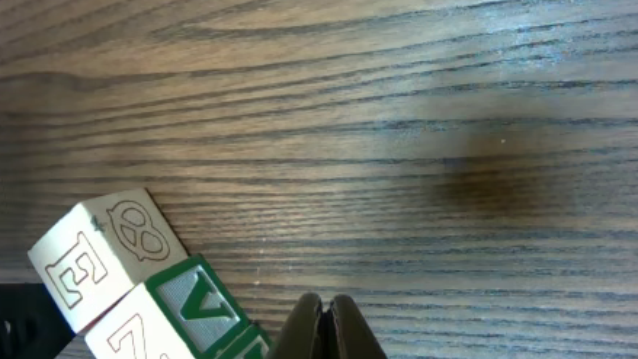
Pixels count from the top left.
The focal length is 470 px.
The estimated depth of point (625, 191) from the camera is 12.0 centimetres.
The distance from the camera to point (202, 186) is 16.0 centimetres.
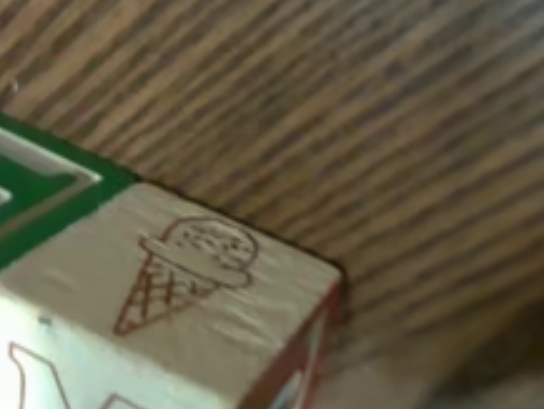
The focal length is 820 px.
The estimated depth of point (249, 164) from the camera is 10.6 centimetres.
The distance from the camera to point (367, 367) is 11.1 centimetres.
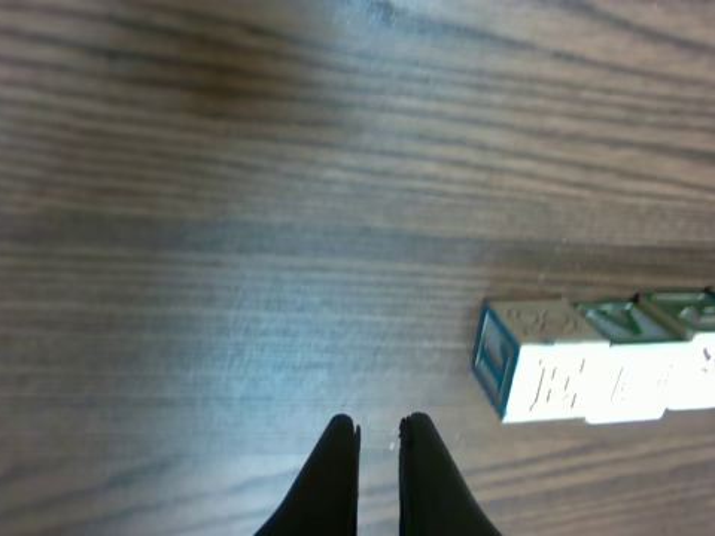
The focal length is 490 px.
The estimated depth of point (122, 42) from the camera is 12.2 centimetres.
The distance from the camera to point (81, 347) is 15.4 centimetres.
